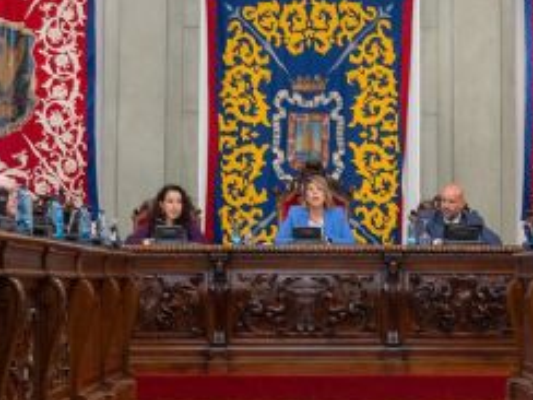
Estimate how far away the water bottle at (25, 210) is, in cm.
535.9
